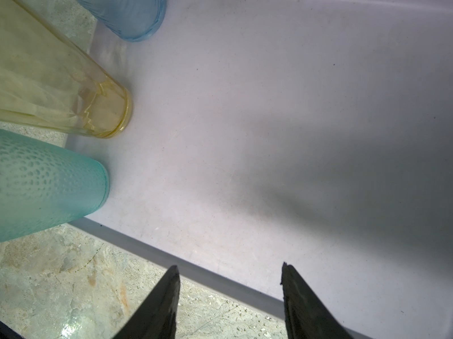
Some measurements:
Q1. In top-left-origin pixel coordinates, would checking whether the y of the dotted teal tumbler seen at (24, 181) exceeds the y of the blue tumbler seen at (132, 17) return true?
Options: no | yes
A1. yes

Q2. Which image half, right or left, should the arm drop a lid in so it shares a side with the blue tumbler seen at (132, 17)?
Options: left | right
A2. left

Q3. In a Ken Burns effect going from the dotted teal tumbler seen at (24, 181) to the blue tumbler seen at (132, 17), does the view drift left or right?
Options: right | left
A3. right

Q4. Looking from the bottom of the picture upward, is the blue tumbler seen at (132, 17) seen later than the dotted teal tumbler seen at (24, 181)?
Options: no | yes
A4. yes

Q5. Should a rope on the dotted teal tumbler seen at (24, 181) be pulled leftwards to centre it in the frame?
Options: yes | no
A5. no

